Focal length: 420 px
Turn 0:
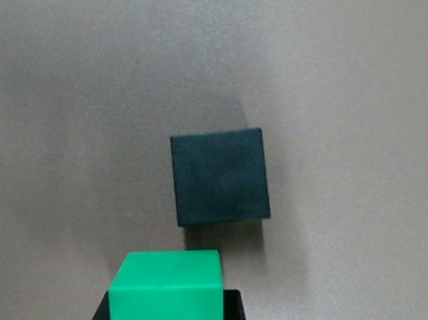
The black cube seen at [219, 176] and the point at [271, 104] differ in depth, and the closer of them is the black cube seen at [219, 176].
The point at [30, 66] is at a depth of 191 millimetres.
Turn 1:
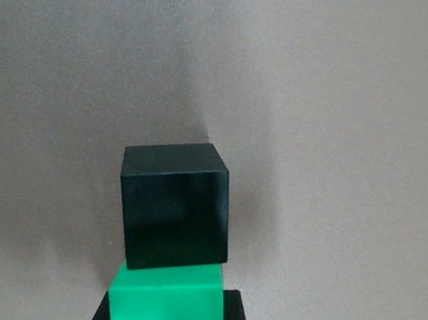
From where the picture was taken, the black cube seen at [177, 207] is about 128 millimetres away.
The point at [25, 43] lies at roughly 158 millimetres from the camera.
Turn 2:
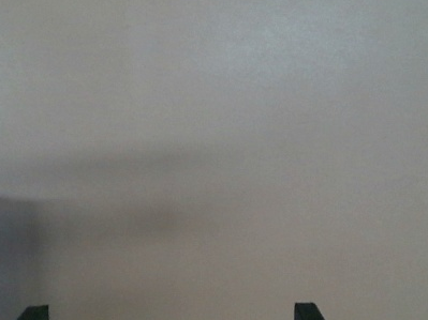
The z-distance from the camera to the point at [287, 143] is 610 millimetres.
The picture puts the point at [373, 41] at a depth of 580 millimetres.
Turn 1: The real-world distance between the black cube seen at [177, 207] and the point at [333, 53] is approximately 97 millimetres.
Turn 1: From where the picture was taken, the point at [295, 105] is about 174 millimetres away.
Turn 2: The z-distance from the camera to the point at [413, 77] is 588 millimetres.
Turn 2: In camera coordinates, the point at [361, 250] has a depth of 636 millimetres.
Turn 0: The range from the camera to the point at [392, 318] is 178 millimetres.
